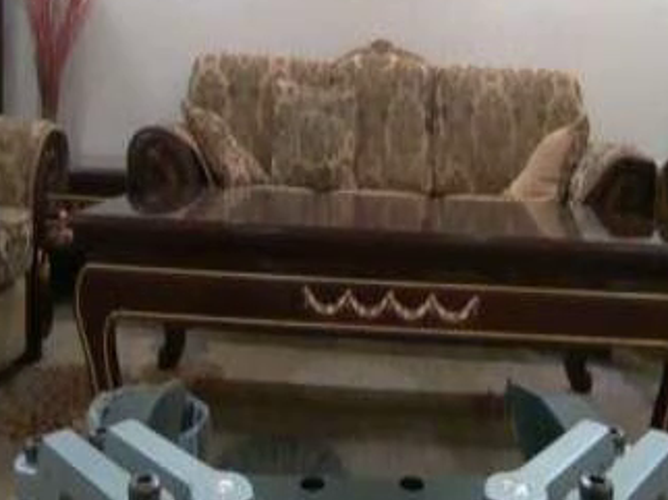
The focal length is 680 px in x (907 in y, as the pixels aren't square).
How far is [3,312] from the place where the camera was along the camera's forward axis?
7.023 feet

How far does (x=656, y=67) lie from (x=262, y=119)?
2.106 metres

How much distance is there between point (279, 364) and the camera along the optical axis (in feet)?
8.328

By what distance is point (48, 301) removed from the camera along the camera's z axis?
8.027 feet

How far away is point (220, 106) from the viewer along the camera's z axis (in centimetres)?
333.5

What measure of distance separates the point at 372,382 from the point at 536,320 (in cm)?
81.8

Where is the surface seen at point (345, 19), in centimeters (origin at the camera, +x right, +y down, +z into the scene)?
(6.9, -94.7, 359.0)

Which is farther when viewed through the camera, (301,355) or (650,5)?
(650,5)

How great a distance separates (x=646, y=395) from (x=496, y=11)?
5.862 ft

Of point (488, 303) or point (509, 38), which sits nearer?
point (488, 303)

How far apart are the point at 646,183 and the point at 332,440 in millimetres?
1590

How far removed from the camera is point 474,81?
10.920 ft

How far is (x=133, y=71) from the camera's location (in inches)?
143.14

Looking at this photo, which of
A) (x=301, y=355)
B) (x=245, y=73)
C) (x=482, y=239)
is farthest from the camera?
(x=245, y=73)

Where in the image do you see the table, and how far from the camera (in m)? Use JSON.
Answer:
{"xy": [399, 264], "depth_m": 1.708}

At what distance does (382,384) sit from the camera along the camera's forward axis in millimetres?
2414

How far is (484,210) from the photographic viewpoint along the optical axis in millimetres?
2158

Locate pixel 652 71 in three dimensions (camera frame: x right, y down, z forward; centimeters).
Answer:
(170.5, -72.2, 357.2)
